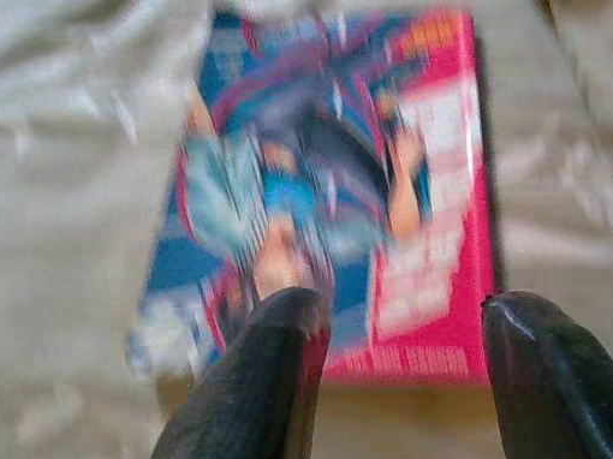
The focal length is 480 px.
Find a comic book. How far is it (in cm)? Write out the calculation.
Position in the image: (329, 177)
Edges: (168, 197), (486, 197)
Span in pixels = 486 - 168 = 318 px
Actual span: about 14.7 cm
Depth = focal length * actual span / span in pixels = 480 * 14.7 / 318 = 22.2 cm
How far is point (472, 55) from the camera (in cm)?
24.5
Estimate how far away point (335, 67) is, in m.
0.249
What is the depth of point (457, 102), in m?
0.230
